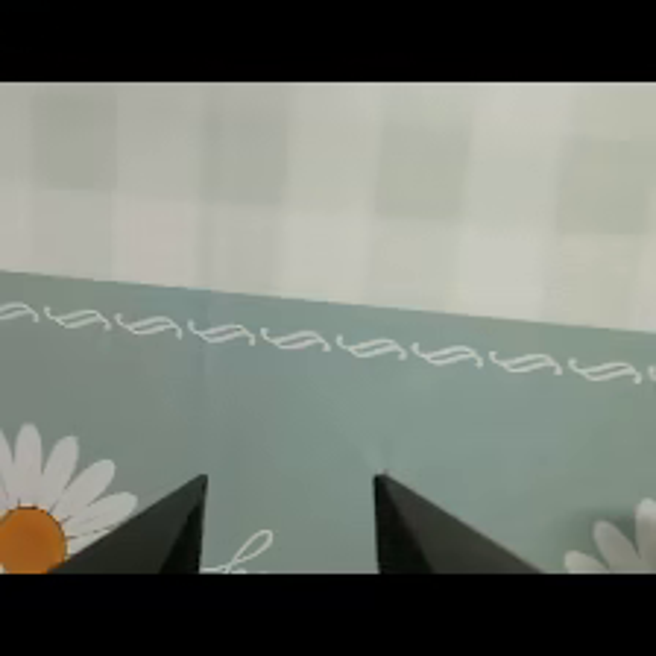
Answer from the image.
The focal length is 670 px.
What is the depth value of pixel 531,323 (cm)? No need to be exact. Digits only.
31
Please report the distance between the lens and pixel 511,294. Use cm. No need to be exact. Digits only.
31
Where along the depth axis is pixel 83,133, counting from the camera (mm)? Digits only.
311
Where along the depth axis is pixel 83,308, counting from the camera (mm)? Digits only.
323
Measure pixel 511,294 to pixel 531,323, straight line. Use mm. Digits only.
16
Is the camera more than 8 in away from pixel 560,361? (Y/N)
Y
